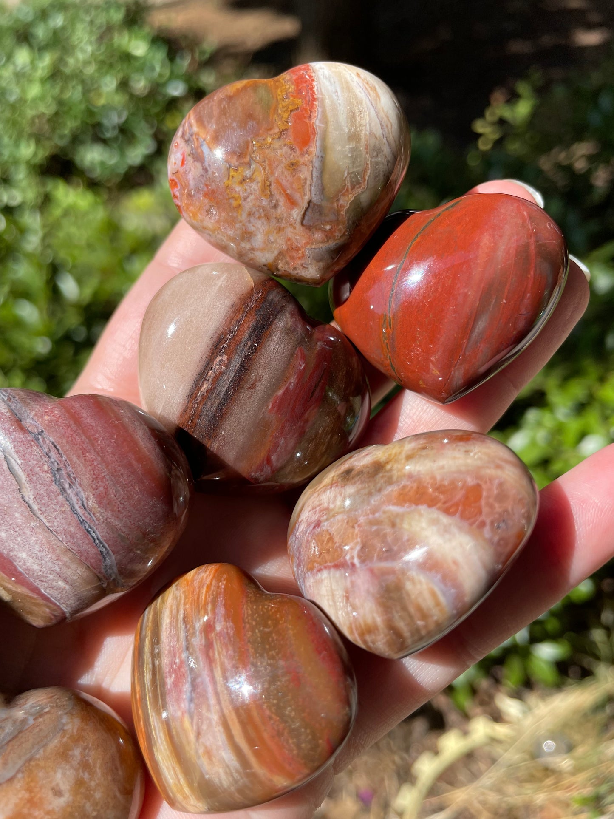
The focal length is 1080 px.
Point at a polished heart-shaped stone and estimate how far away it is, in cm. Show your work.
Location: (237, 691)
Edges: (223, 563), (247, 807)
Apparent size = √((247 - 223)² + (807 - 563)²) = 245 px
Physical size ≈ 4.1 cm
Distance from the camera = focal length · physical size / apparent size = 1080 · 4.1 / 245 = 18.1 cm
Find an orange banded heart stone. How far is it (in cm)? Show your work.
Location: (453, 291)
Edges: (356, 344), (561, 234)
Apparent size = √((561 - 356)² + (344 - 234)²) = 233 px
Physical size ≈ 4.2 cm
Distance from the camera = focal length · physical size / apparent size = 1080 · 4.2 / 233 = 19.5 cm
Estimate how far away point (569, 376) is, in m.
0.260
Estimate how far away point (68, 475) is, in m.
0.183
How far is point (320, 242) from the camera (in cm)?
19.9
